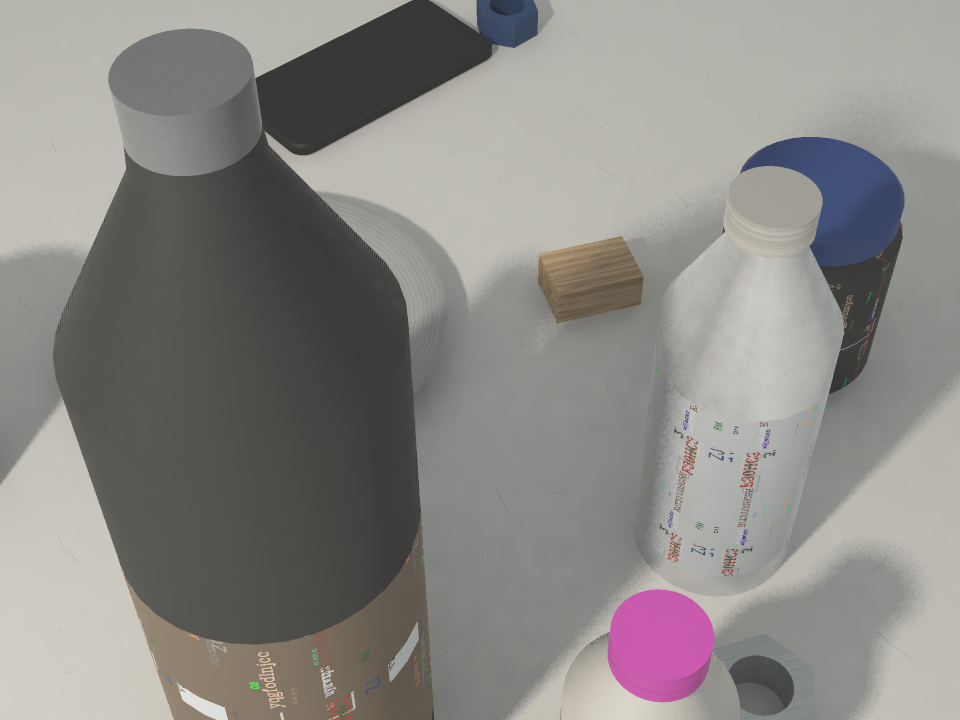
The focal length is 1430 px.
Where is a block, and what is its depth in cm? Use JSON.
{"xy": [590, 279], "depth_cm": 66.9}
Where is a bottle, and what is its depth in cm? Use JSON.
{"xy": [247, 411], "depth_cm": 32.3}
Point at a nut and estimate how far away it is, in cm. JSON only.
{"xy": [772, 674], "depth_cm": 53.9}
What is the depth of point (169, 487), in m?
0.334
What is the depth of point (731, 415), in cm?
49.1
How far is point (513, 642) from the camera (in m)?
0.561
